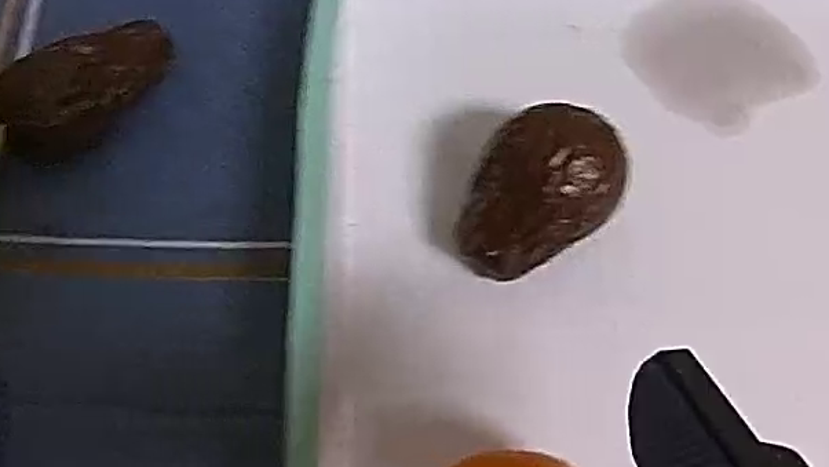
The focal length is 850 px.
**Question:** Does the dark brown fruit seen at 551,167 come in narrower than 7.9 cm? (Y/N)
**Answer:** Y

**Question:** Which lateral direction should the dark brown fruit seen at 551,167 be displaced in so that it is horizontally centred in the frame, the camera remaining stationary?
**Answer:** left

